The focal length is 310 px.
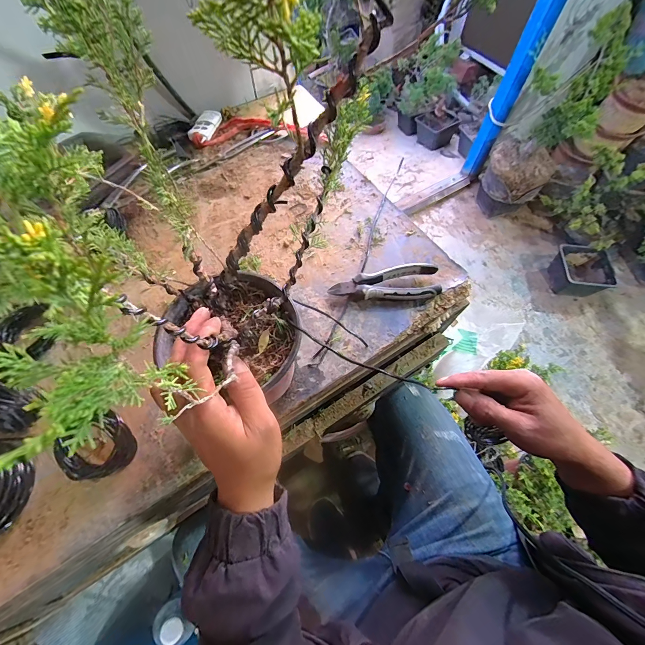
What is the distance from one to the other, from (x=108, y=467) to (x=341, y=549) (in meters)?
0.695

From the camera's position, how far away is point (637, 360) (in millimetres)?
1050

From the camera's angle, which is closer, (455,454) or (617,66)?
(455,454)

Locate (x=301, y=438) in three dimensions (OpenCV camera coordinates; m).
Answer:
(-0.029, 0.160, 0.423)

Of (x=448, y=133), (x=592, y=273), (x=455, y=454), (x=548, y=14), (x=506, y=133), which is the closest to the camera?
(x=455, y=454)

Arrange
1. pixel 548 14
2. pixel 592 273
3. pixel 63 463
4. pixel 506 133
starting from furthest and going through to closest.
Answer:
1. pixel 506 133
2. pixel 592 273
3. pixel 548 14
4. pixel 63 463

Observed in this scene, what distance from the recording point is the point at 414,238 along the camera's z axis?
47.6cm

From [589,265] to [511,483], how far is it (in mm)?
965

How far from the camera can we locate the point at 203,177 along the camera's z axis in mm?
542

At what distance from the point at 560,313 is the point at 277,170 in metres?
1.155

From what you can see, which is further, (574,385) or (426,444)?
(574,385)

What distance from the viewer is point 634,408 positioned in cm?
98.5

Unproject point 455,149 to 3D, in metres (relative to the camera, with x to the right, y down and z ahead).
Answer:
(0.675, -0.880, 1.561)

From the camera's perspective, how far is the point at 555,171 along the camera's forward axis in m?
1.155

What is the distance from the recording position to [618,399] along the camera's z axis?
0.996 m

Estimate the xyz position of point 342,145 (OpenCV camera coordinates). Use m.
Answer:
(0.014, -0.130, 0.225)

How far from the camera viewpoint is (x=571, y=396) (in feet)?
3.298

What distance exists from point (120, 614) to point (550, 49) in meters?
1.835

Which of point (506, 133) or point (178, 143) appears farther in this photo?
point (506, 133)

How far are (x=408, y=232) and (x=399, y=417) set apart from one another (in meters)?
0.327

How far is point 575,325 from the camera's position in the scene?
1.118 metres

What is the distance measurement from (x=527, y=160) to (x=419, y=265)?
104.9cm

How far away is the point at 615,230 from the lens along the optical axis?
3.951ft
